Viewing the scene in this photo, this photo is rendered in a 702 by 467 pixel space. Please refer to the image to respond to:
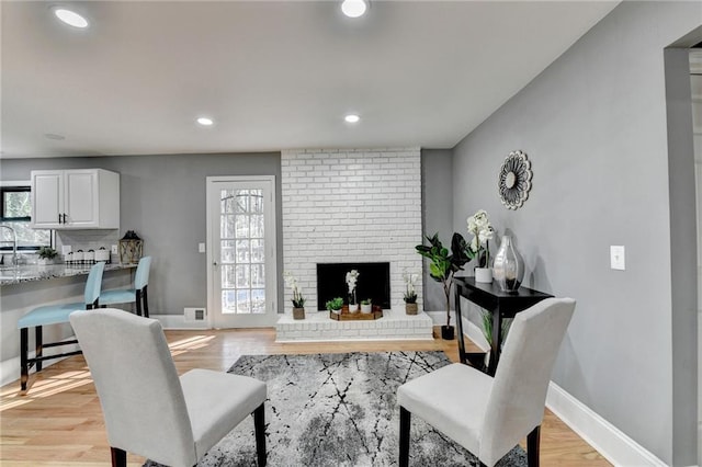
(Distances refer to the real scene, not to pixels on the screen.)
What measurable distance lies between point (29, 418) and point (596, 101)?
422 cm

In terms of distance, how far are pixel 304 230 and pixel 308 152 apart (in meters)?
1.04

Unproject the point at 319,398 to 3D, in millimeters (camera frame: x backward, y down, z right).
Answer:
(-2330, 1247, -236)

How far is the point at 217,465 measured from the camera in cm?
167

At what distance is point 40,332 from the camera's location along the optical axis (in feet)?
9.30

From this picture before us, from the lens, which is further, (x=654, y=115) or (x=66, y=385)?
(x=66, y=385)

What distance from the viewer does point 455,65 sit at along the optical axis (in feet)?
6.79

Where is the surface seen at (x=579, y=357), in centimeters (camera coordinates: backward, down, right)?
(-190, 77, 141)

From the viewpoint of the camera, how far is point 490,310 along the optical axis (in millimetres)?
2211

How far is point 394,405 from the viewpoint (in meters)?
2.23

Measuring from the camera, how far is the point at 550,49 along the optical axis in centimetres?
192

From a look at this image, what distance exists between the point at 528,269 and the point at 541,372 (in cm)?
129

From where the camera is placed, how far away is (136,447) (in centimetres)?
126

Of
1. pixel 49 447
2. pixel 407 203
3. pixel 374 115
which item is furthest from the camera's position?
pixel 407 203

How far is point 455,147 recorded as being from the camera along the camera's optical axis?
4066 mm

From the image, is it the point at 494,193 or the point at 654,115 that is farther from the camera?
the point at 494,193

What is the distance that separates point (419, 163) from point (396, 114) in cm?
130

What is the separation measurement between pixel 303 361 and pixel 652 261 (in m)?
2.72

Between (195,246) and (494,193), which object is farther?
(195,246)

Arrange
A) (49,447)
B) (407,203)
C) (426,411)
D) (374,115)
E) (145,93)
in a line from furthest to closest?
(407,203) → (374,115) → (145,93) → (49,447) → (426,411)

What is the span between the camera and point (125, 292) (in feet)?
11.7

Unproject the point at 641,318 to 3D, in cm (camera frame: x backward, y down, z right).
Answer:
(-148, 41, 140)

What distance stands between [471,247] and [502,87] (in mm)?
1373
